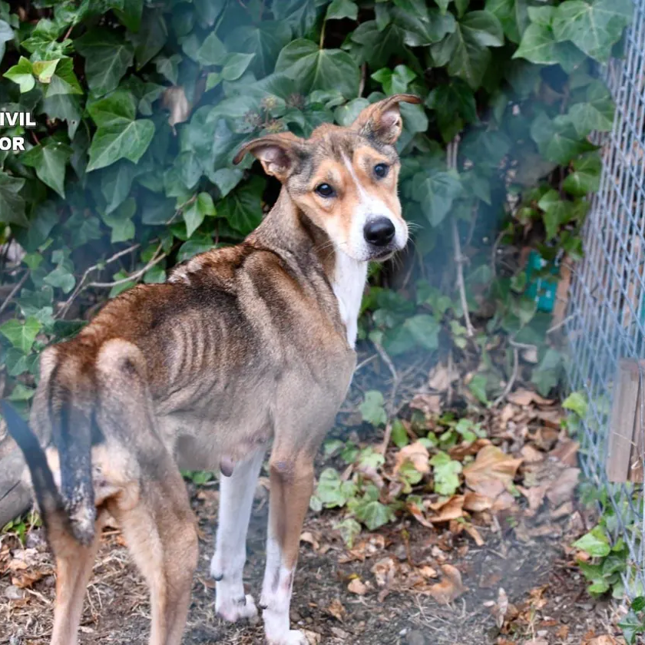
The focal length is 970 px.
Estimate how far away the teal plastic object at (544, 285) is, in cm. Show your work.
Endpoints: (540, 253), (540, 310)
Actual size ≈ 31.4 cm
Size in pixels = 310 - 253 = 57 px
Distance from the camera = focal length · actual size / size in pixels = 970 · 31.4 / 57 = 534.4 cm
